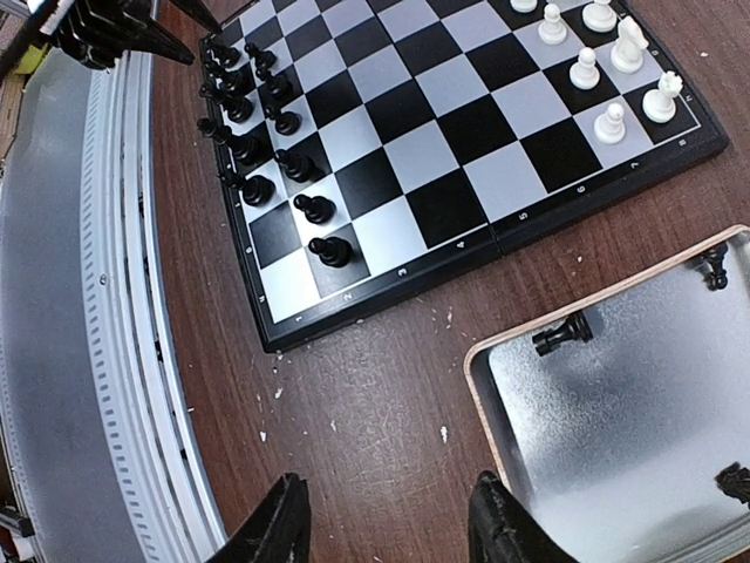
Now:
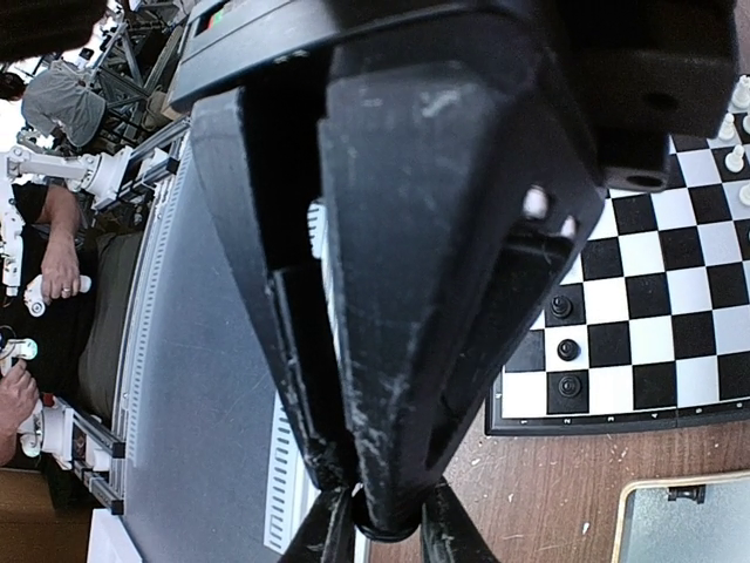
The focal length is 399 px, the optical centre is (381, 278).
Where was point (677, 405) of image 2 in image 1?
[489, 220]
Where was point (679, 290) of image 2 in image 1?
[435, 89]
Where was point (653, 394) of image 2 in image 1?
[448, 219]
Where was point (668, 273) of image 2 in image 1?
[416, 77]
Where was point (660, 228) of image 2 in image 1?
[394, 39]
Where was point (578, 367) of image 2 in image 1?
[338, 225]
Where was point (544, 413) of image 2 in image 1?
[318, 298]
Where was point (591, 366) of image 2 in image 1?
[353, 217]
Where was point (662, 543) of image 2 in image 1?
[564, 419]
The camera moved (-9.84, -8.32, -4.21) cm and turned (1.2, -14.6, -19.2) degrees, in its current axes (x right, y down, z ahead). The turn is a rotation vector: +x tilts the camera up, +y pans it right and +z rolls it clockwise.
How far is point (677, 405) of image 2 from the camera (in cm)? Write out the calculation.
Match in image 1: (489, 220)
Lens distortion: too large to triangulate
Depth by eye ≈ 20.7 cm
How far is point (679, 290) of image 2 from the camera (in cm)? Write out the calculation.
Match in image 1: (435, 89)
Lens distortion: too large to triangulate
Depth by eye ≈ 22.5 cm
